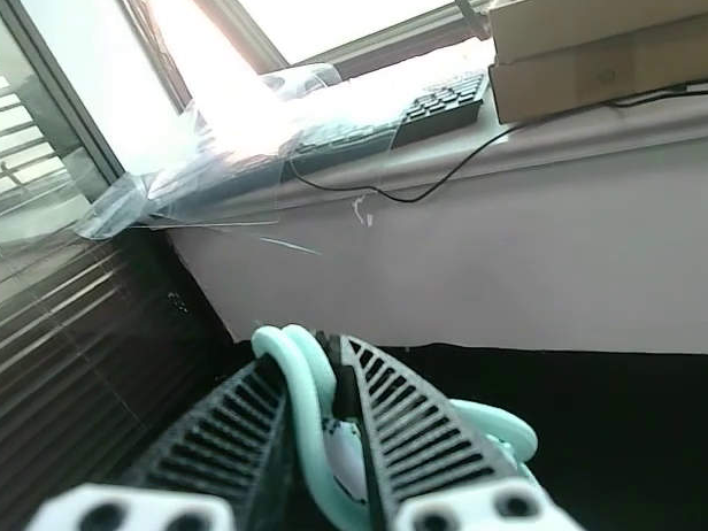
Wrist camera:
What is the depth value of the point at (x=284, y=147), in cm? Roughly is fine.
58 cm
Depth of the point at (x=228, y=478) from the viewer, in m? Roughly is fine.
0.09 m
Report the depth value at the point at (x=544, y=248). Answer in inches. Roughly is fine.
19 in
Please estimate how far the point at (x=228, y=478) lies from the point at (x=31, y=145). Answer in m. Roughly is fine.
0.74 m
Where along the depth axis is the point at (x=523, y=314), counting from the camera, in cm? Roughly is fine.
55 cm
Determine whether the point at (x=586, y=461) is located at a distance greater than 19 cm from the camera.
yes
